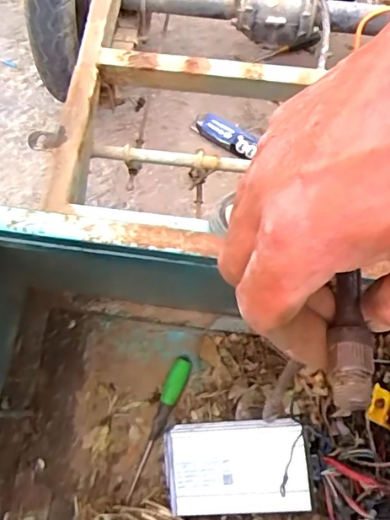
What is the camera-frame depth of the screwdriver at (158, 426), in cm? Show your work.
Edges: (189, 358), (126, 501)
True size across the view ≈ 18.9 cm
Size in the image = √((189 − 126)² + (501 − 358)²) = 156 px
Focal length ≈ 510 px
Distance from the camera = focal length × true size ÷ size in the image = 510 × 18.9 ÷ 156 = 61.8 cm
